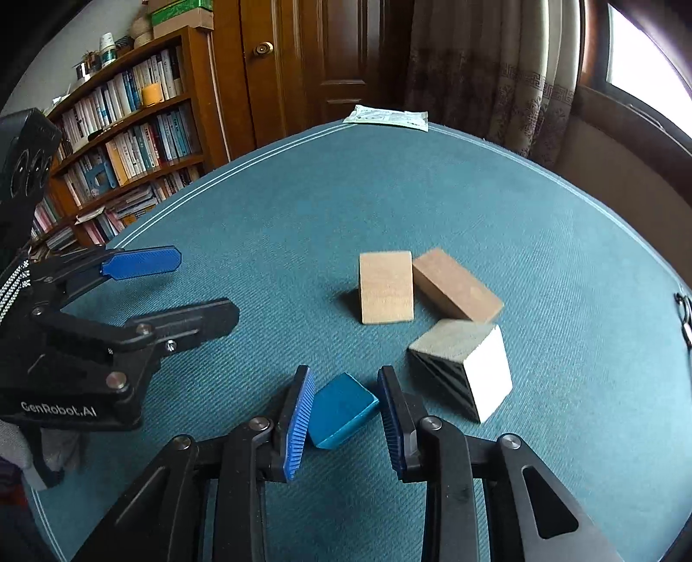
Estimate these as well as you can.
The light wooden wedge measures 3.1 centimeters across.
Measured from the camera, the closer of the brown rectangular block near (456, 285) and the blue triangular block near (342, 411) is the blue triangular block.
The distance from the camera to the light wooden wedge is 14.6 centimeters.
